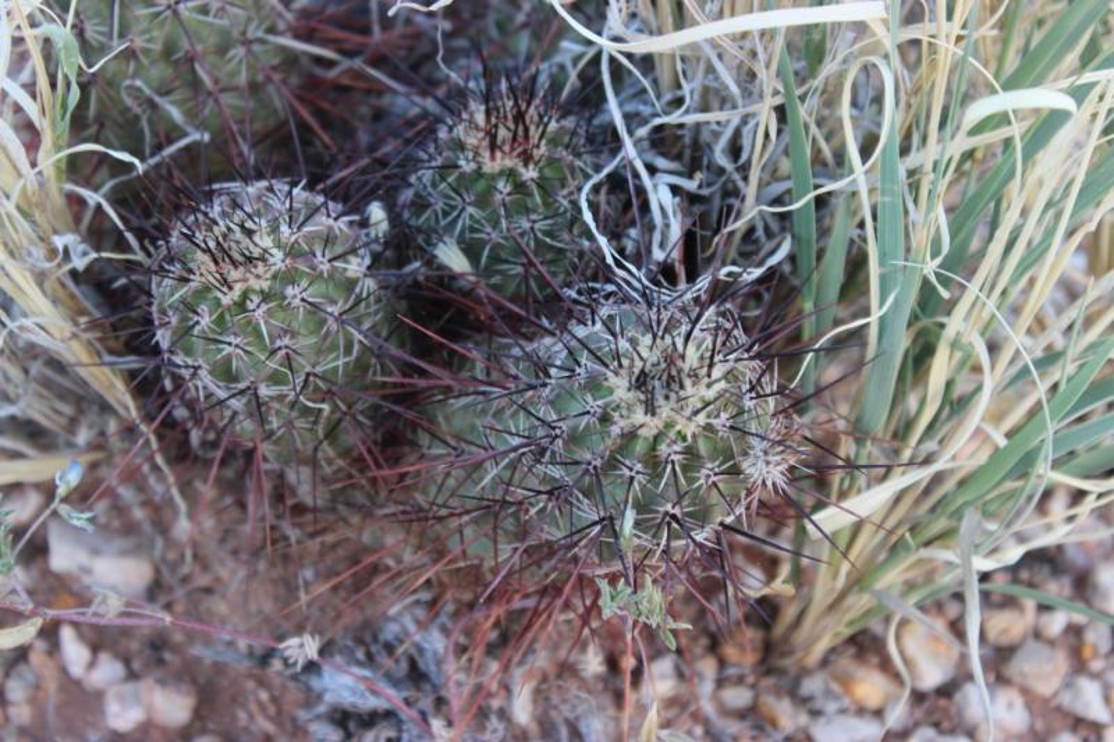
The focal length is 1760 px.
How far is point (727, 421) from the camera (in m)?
0.37
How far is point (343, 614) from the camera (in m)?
0.46
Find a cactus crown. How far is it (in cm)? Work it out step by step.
Position in the image: (625, 432)
Endpoints: (447, 457), (790, 412)
Apparent size = sqrt((790 - 447)^2 + (457 - 412)^2) = 346 px
Actual size: about 7.5 cm
Depth = focal length * actual size / apparent size = 1760 * 7.5 / 346 = 38.2 cm
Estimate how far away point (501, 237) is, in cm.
43.0
